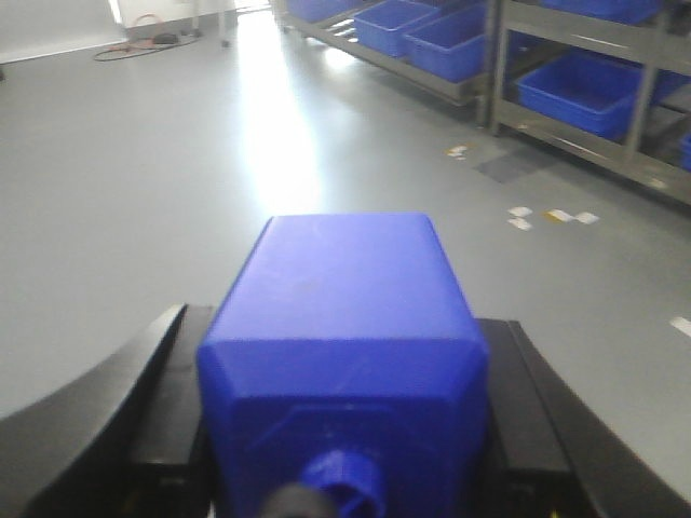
- Find the distance between the surface at (368, 369) and the surface at (666, 397). Roughly is fine. Reply in plain English.
- Roughly 1.4 m.
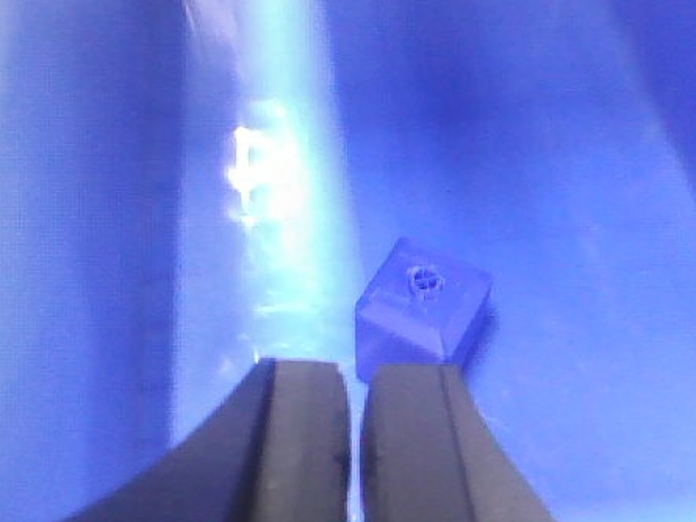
- Find the distance between the surface at (233, 119) and the surface at (418, 143). Roughly is fine. Reply in plain English.
- Roughly 0.1 m.
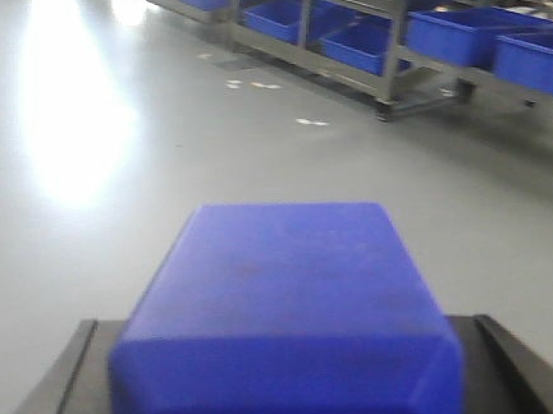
- Find the distance between the surface at (552, 348) and the surface at (388, 171). Roughly is fine. Reply in plain English.
- Roughly 1.1 m.
